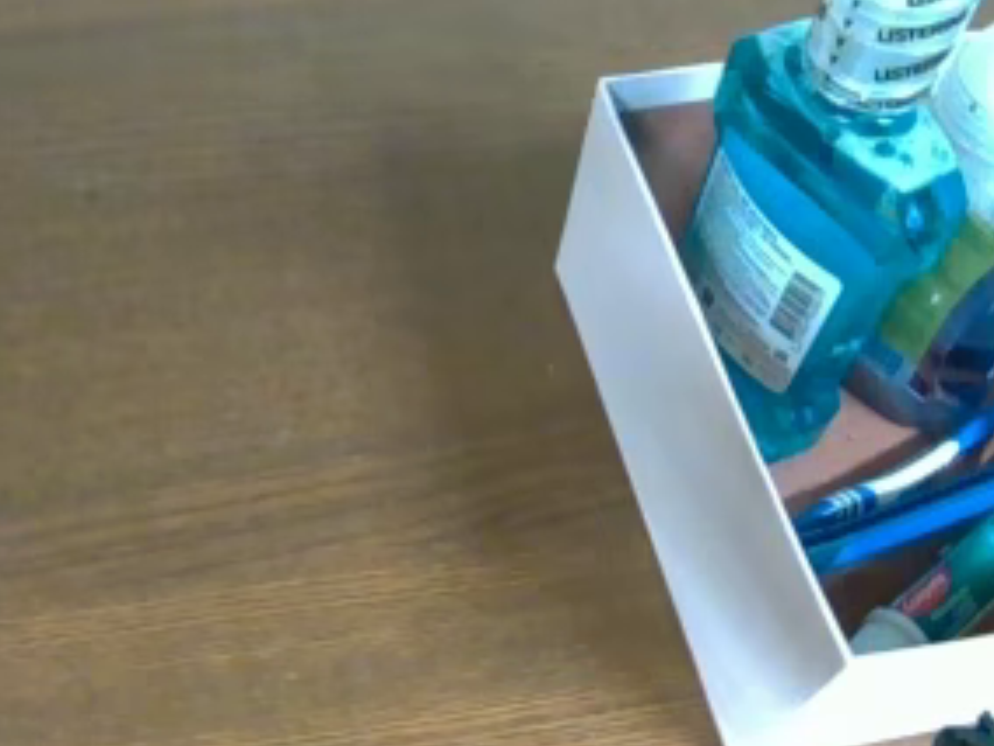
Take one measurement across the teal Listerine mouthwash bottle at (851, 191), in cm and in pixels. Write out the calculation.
Actual span ≈ 6.9 cm
Endpoints: (711, 159), (960, 216)
Apparent span = sqrt((960 - 711)^2 + (216 - 159)^2) = 255 px
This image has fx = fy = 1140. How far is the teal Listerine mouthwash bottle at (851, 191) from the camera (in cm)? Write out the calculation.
Depth = focal length * actual span / apparent span = 1140 * 6.9 / 255 = 30.8 cm
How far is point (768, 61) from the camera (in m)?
0.294
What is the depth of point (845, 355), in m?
0.331
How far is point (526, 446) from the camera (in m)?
0.386
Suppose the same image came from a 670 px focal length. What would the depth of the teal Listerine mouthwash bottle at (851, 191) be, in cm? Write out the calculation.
Depth = focal length * actual span / apparent span = 670 * 6.9 / 255 = 18.1 cm
